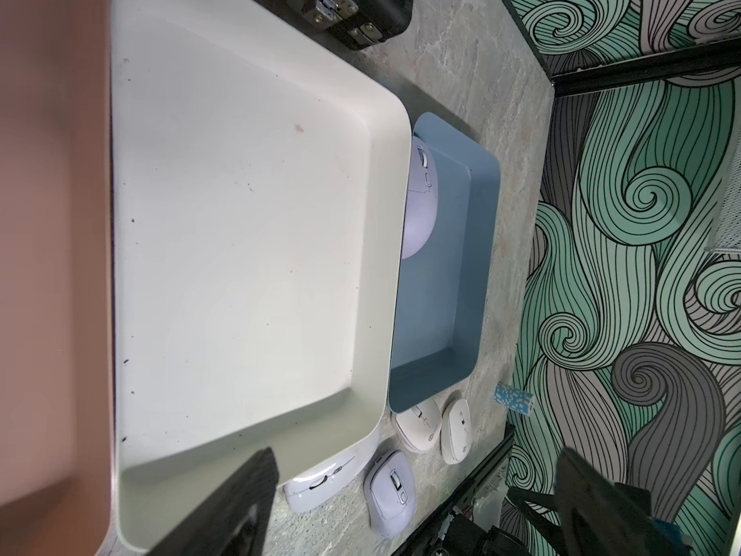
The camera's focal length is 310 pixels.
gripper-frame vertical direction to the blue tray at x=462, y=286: down
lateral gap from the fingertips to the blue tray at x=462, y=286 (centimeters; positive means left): -6.7
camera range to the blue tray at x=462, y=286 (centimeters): 44.4
